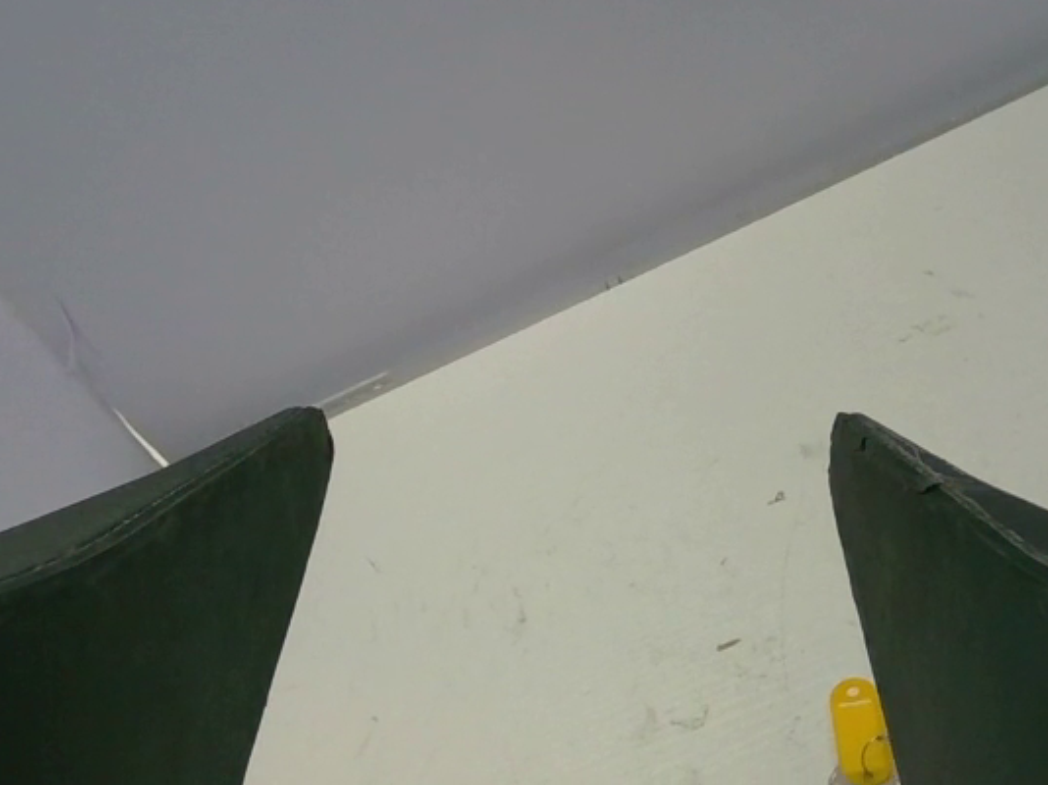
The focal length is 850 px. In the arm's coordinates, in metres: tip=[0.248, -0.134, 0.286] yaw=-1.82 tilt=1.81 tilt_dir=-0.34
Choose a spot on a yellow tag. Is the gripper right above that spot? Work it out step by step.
Yellow tag: pixel (856, 703)
Spot straight below the gripper: below the picture
Error right in the picture: about 0.019 m
Error up in the picture: about 0.094 m
Picture right, in the arm's axes = (cos(yaw), sin(yaw)) = (cos(-1.82), sin(-1.82)) = (-0.247, -0.969)
Picture up, in the arm's axes = (-sin(yaw), cos(yaw)) = (0.969, -0.247)
Move = error right * picture right + error up * picture up = 0.019 * (-0.247, -0.969) + 0.094 * (0.969, -0.247) = (0.086, -0.042) m
New position = tip + move = (0.248, -0.134) + (0.086, -0.042) = (0.334, -0.176) m
Length of the move = sqrt(0.086^2 + (-0.042)^2) = 0.096 m
Lined up (within 0.02 m)? 0.096 >= 0.02, so no
